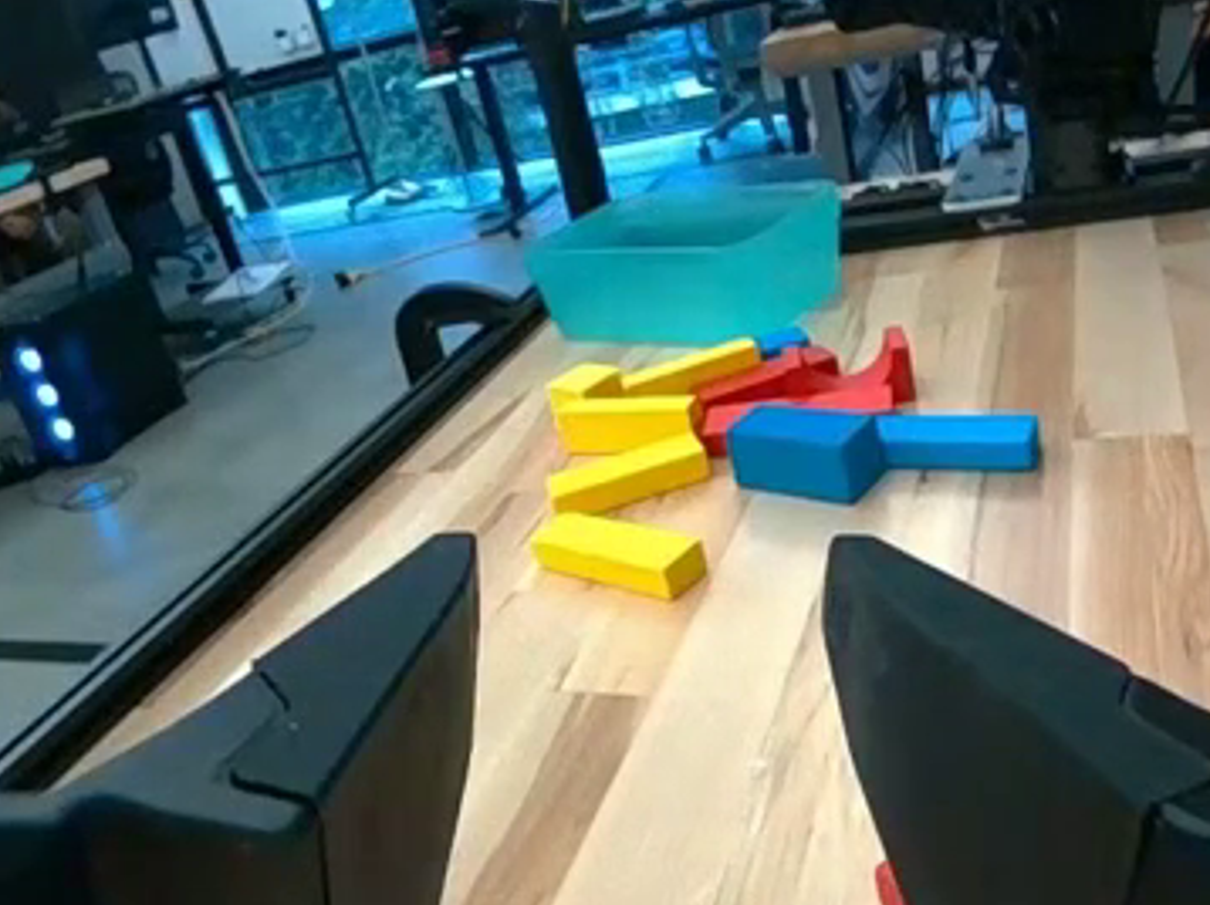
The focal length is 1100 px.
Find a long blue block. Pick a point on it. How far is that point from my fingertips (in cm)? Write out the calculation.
Where the fingertips would meet: pixel (662, 589), depth ≈ 11.0 cm
Long blue block: pixel (931, 440), depth ≈ 46.7 cm
Forward = object depth − fingertip depth = 46.7 − 11.0 = 35.7 cm
Right of the fingertips ≈ 14.8 cm
Down from the fingertips ≈ -0.1 cm
Total distance = √(forward² + right² + down²) = √(35.7² + 14.8² + (-0.1)²) = 38.6 cm
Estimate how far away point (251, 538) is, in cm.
55.0
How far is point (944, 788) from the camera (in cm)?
8.0
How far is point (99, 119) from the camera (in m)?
3.599
